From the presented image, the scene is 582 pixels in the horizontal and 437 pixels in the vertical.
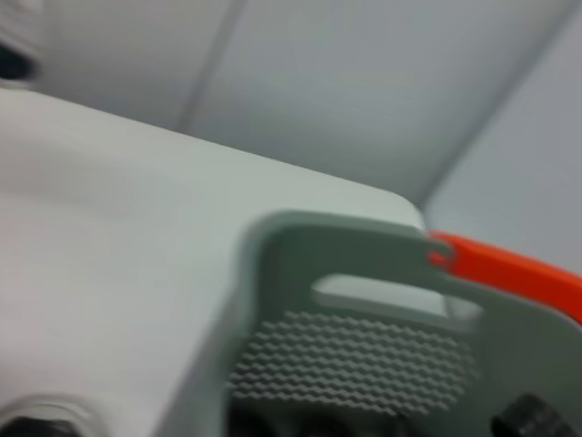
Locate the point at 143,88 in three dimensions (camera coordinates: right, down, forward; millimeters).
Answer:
(-133, -118, 715)

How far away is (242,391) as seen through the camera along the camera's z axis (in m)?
0.488

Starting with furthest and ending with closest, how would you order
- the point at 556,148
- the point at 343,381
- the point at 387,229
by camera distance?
the point at 556,148, the point at 343,381, the point at 387,229

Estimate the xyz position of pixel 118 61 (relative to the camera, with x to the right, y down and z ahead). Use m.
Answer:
(-0.149, -0.137, 0.694)

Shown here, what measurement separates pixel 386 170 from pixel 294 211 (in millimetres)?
407

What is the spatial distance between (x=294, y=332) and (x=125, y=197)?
8.96 inches

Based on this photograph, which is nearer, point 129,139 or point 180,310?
point 180,310

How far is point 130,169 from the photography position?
64.4 cm

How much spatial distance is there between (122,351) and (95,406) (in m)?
0.045

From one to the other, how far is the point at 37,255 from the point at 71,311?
0.166ft

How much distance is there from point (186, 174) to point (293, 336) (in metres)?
0.255

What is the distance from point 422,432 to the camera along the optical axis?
52.9cm

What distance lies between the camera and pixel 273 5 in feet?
2.154

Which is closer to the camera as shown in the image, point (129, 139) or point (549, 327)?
point (549, 327)

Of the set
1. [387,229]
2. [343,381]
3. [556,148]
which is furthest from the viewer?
[556,148]

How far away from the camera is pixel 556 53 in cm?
63.9

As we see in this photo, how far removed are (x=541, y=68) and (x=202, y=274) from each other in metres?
0.332

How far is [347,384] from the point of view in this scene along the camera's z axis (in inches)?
19.87

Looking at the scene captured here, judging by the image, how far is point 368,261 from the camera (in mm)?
417

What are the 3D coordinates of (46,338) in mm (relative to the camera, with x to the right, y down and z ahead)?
(-154, 76, 507)

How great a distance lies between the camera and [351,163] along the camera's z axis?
782 millimetres

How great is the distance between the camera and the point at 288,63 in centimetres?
69.7

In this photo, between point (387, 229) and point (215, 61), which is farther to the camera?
point (215, 61)
